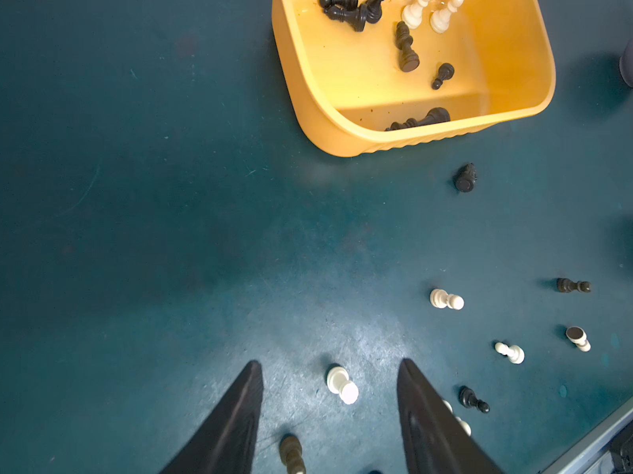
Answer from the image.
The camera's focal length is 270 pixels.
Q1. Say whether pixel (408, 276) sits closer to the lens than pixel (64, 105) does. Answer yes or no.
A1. no

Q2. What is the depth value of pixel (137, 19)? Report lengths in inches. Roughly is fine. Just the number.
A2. 7

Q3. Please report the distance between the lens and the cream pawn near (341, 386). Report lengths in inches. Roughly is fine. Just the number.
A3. 7

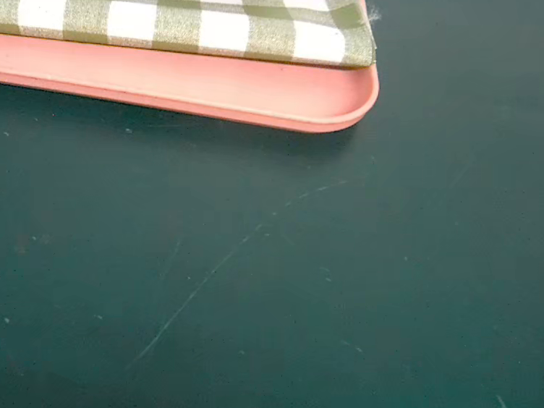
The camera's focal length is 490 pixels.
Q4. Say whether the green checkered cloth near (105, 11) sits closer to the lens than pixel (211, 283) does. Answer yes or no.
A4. no

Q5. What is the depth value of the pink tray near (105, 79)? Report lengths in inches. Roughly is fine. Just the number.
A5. 9

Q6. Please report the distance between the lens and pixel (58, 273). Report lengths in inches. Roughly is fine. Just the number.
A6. 7

